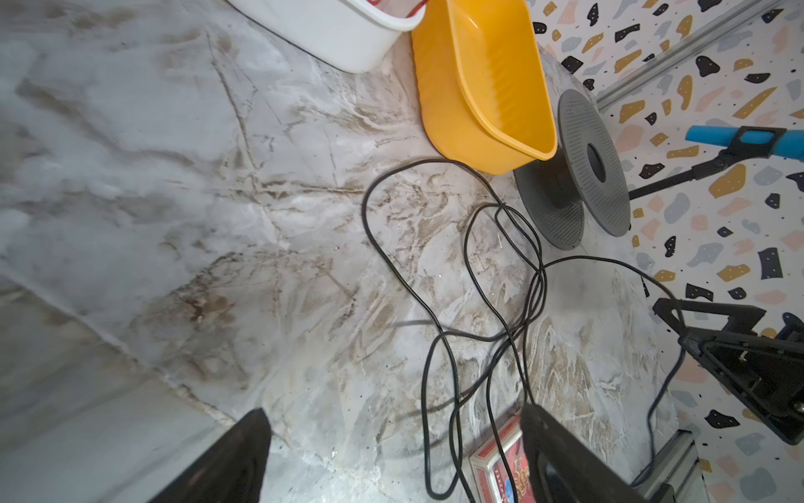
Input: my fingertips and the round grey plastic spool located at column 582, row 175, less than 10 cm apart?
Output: No
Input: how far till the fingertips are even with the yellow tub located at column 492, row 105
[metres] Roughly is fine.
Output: Roughly 0.36 m.
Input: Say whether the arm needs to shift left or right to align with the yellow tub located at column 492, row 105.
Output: Easy: right.
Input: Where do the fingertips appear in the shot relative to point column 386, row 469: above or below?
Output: In the shot, the fingertips are above point column 386, row 469.
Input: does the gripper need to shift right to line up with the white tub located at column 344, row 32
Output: No
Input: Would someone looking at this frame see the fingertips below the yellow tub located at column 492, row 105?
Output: Yes.
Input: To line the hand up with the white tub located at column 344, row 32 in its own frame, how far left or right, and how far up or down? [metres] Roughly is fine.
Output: It's 0.03 m left and 0.14 m up in the gripper's frame.
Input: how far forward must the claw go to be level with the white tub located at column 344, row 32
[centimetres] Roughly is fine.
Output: 19 cm ahead.
